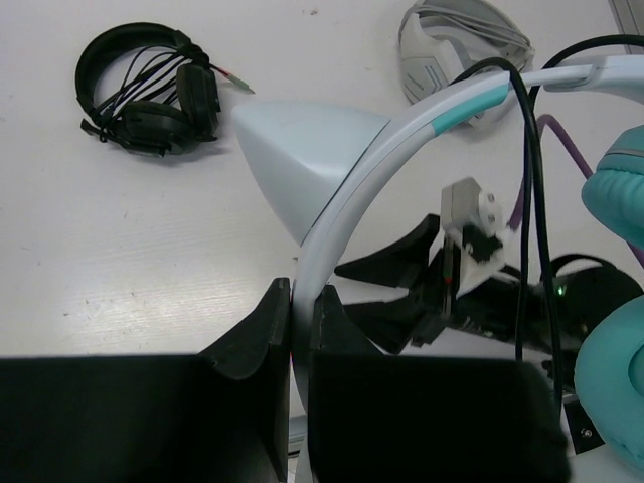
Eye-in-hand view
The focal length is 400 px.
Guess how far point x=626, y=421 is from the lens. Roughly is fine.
0.15 m
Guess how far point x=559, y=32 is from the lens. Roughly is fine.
0.65 m
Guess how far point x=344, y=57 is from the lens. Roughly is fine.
0.58 m
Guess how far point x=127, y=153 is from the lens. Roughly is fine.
0.50 m
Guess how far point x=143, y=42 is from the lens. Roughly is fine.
0.51 m
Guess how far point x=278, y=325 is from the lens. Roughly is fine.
0.10 m
